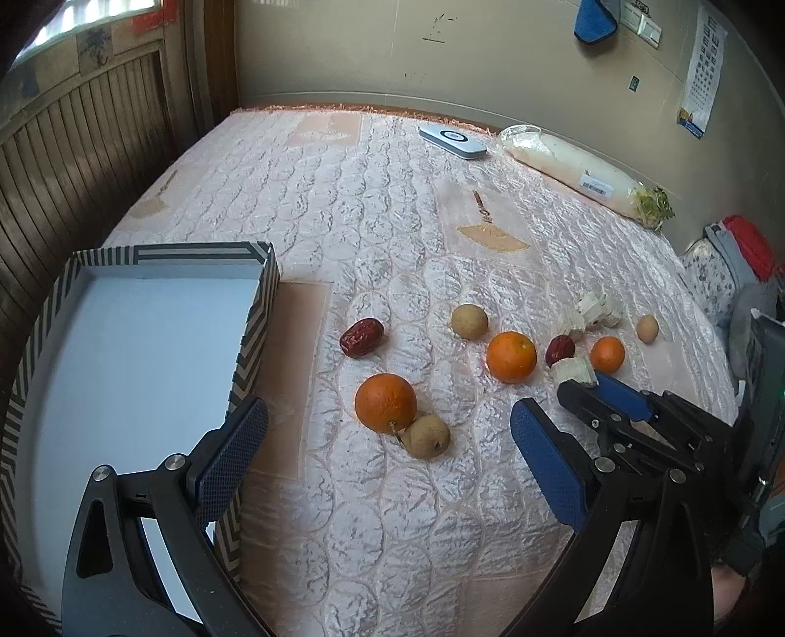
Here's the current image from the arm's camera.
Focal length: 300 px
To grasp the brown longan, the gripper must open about 1.0 in.
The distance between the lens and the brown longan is 5.7 in.
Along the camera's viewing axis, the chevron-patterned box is 6.3 in out.
